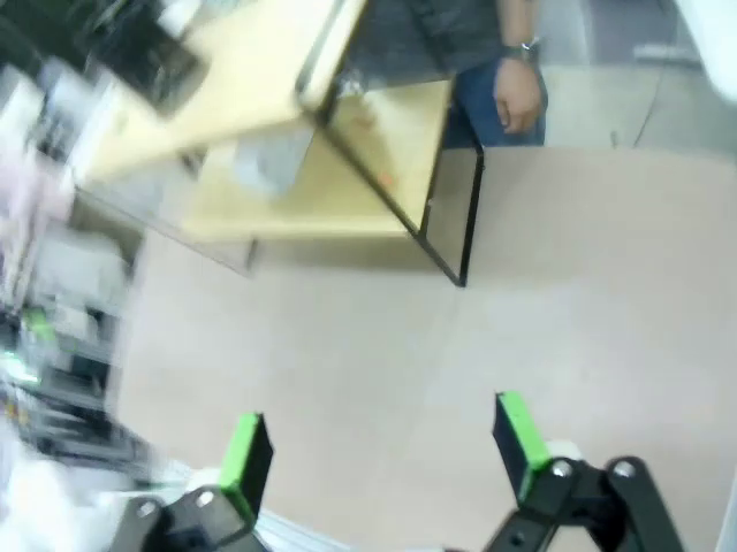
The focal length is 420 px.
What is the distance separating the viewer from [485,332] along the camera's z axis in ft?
1.62

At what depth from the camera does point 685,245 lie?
0.40 metres

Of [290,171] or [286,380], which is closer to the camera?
[290,171]

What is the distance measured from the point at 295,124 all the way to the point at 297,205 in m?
0.23

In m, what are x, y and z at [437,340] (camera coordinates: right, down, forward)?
(0.087, 0.073, 0.524)

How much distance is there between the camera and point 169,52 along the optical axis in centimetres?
33.0

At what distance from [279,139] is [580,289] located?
402 mm

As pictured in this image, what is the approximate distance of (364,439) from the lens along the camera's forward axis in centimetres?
53.0

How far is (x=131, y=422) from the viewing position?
79.8 centimetres

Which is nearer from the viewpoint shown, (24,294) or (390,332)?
(390,332)

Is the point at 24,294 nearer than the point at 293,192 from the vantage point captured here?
No

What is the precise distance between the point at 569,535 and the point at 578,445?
0.353ft

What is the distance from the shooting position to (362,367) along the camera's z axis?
56.6cm

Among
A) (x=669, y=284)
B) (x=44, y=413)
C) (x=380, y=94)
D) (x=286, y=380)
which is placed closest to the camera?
(x=669, y=284)

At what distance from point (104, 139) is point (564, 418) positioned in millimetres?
679

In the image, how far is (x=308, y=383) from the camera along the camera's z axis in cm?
60.1

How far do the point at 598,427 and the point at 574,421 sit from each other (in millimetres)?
30

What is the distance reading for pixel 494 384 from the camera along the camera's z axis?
1.542 feet

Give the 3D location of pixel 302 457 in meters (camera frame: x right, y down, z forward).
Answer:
(-0.099, 0.255, 0.567)

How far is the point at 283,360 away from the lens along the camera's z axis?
2.083 feet

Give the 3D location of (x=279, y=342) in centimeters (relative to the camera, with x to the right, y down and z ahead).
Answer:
(-14.5, 9.3, 65.1)

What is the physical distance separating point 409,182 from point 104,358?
2220 mm

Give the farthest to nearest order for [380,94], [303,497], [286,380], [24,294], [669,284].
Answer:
[24,294] > [286,380] > [303,497] > [380,94] > [669,284]
